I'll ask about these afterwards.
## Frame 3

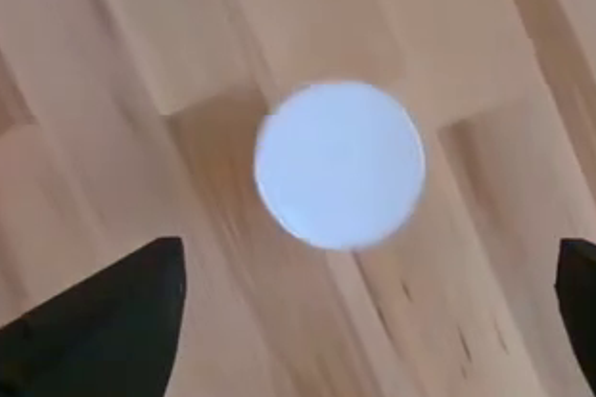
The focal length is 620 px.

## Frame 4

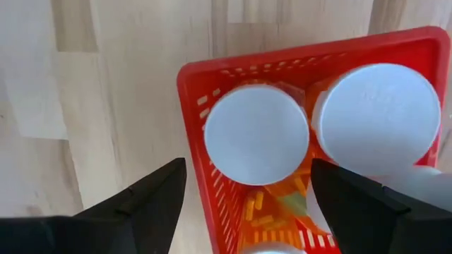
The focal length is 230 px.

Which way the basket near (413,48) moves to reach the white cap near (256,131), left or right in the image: left.
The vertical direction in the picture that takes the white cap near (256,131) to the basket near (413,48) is up.
